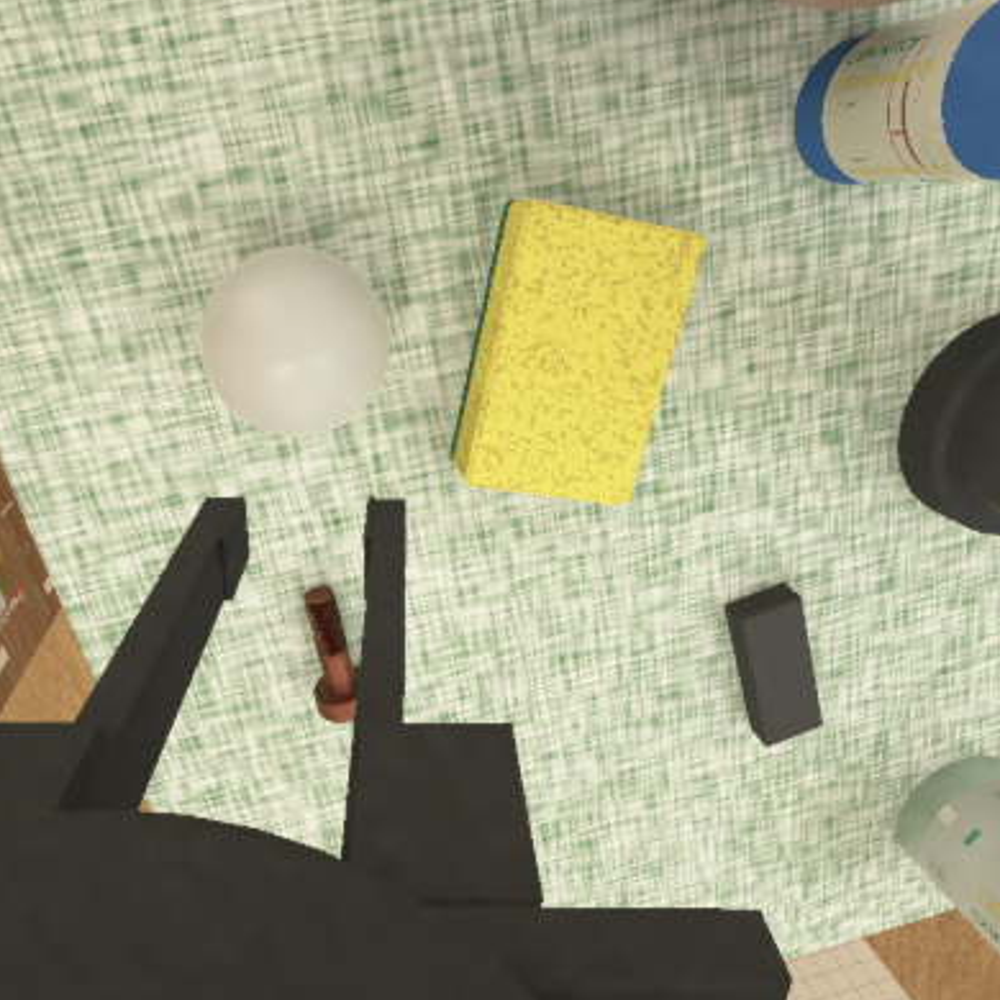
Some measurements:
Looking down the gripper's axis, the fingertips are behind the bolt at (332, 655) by 4.3 in.
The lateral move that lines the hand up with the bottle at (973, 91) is 6.3 in to the right.
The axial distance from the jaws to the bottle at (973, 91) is 3.5 in.
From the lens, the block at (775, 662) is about 12.2 in away.
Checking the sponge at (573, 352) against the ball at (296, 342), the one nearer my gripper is the ball.
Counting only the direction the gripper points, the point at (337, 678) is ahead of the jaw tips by 4.2 in.
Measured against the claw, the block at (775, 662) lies right.
